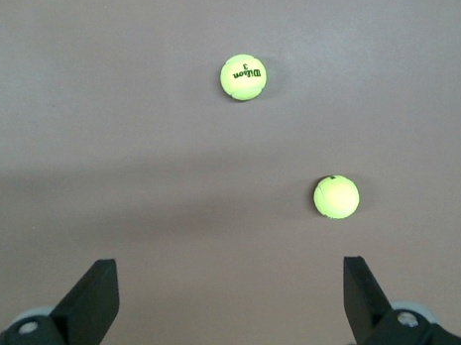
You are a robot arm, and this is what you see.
Q: Is the tennis ball at (244, 75) positioned less than 20 cm from the arm's fingertips?
A: nope
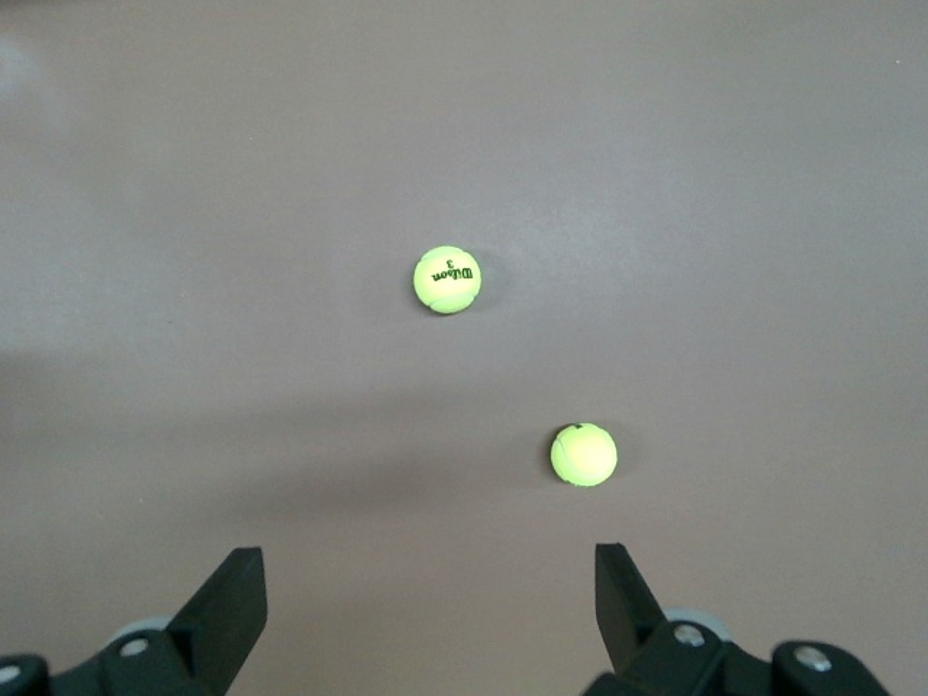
Q: Is the tennis ball at (445, 279) positioned less than 30 cm from the arm's fingertips?
A: nope
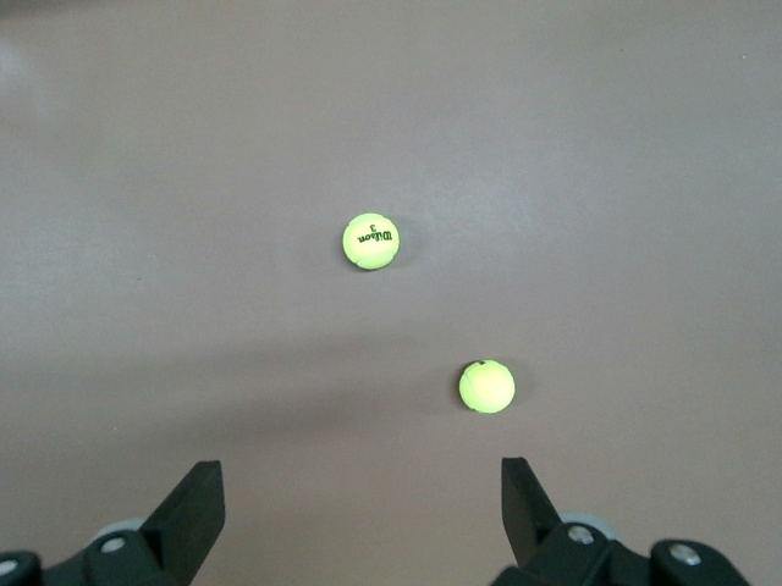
Q: Is the tennis ball at (370, 238) positioned less than 90 cm from the arm's fingertips?
A: yep
